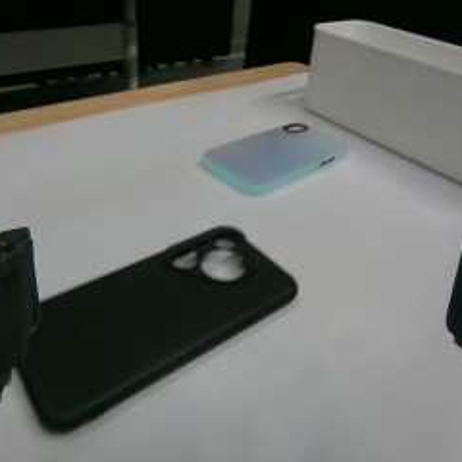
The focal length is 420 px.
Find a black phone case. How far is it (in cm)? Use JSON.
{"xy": [147, 318], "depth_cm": 22.9}
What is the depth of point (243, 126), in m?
0.47
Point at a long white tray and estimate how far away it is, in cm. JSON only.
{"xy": [461, 91], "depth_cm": 36.2}
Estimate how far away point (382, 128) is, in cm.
43.8
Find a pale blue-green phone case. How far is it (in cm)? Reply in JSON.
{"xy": [274, 160], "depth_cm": 38.4}
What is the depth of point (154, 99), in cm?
56.2
